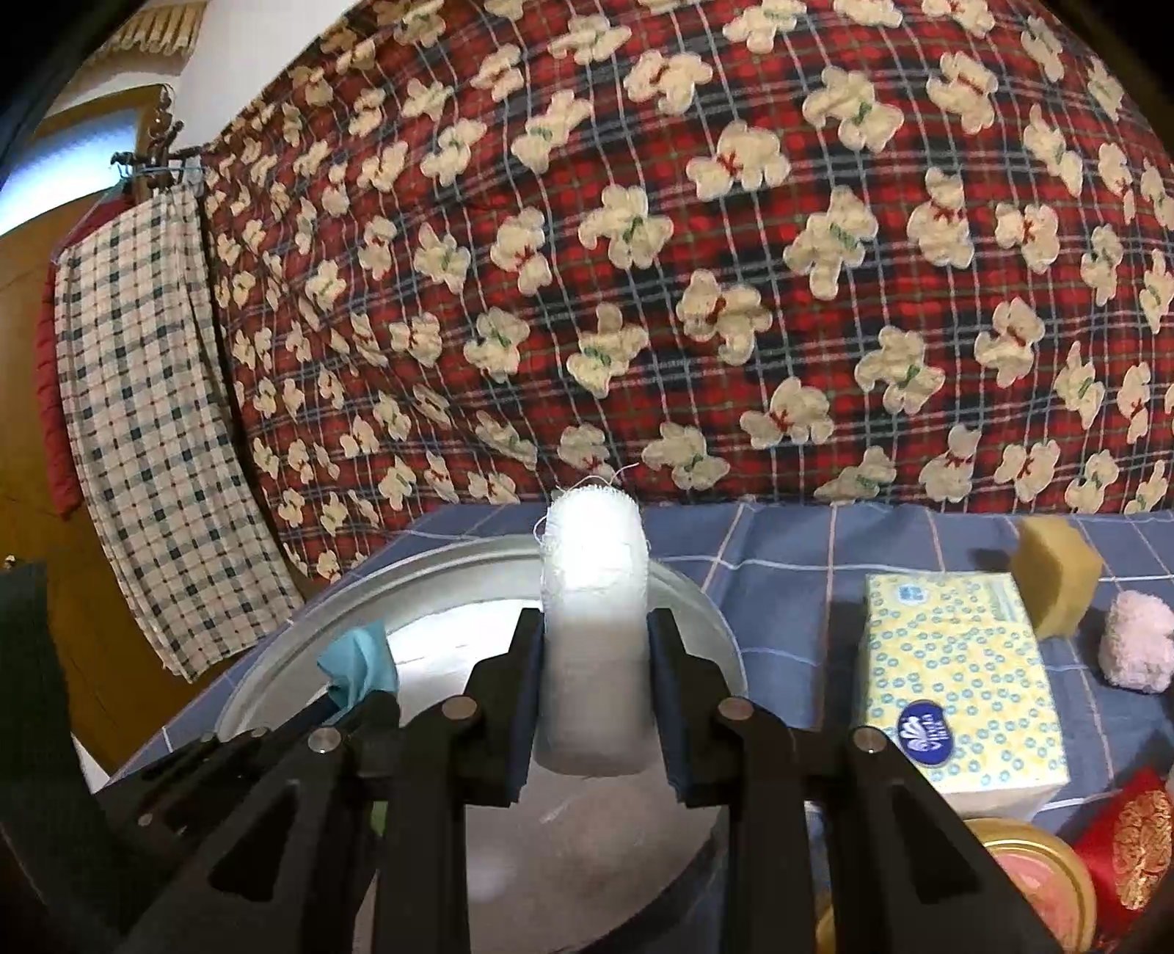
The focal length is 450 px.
Which side of the boxy tissue pack @ <962, 683> would I tap, left or right as seen in the image, to move it closer to the white roll @ <595, 588>?
Right.

If this photo is mirrored horizontally, which side of the boxy tissue pack @ <962, 683> will the white roll @ <595, 588> be on, left or right?
Right.

